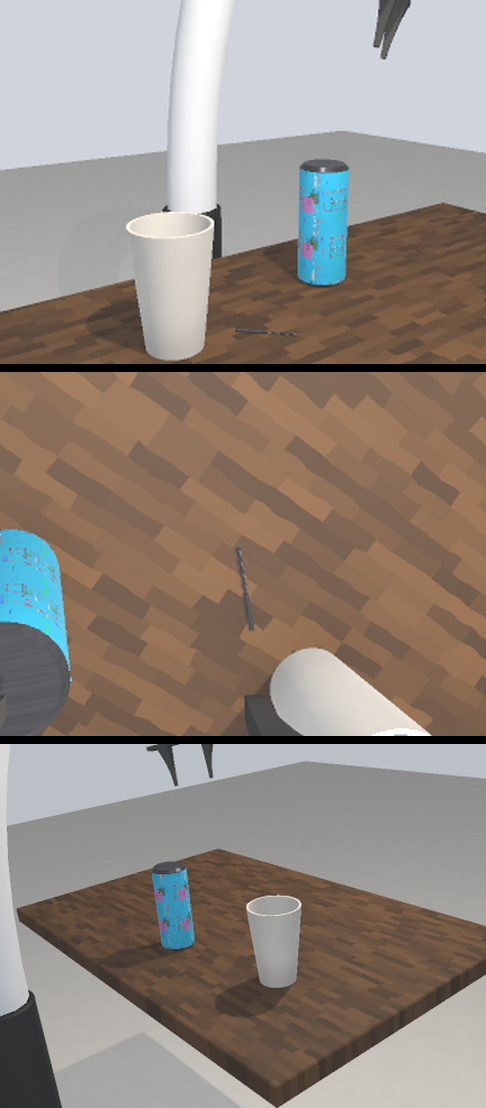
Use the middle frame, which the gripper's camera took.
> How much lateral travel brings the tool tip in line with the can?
Roughly 0.053 meters left.
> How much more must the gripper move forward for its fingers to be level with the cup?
0.195 meters from the fingertips.
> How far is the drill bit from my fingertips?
The fingertips are 0.278 meters from the drill bit.
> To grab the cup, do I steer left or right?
Right, judging by the image.
